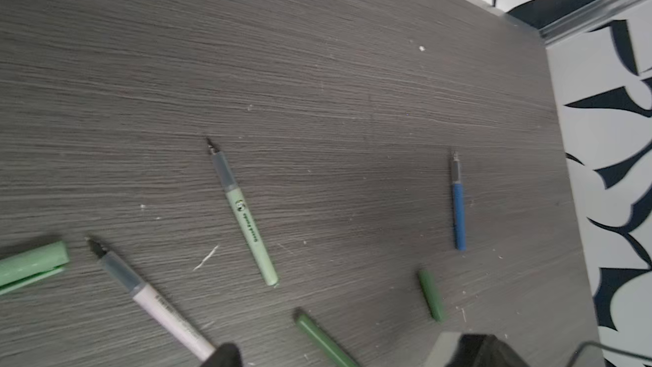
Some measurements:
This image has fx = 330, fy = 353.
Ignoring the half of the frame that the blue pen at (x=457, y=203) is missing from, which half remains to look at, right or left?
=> Right
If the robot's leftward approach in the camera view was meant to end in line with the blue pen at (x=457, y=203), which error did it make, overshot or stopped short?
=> Overshot
